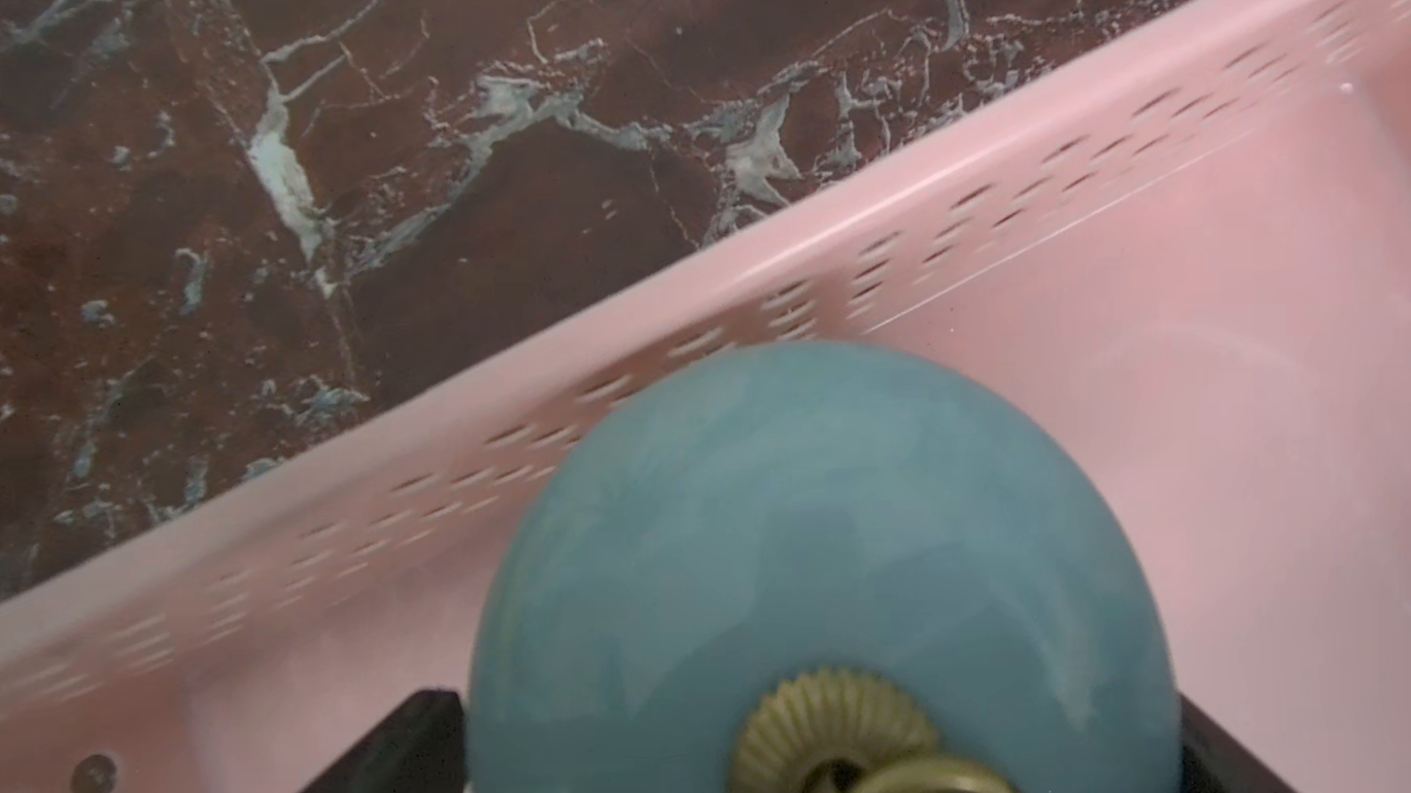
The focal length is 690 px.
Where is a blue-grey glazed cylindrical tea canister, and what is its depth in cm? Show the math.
Position in the image: (820, 566)
Opposite edges: (477, 644), (1166, 644)
Size in pixels = 1166 − 477 = 689 px
True size ≈ 7.7 cm
Distance from the camera = focal length × true size / size in pixels = 690 × 7.7 / 689 = 7.7 cm
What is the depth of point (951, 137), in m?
0.086
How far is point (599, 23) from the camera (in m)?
0.178
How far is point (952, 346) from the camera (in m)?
0.163
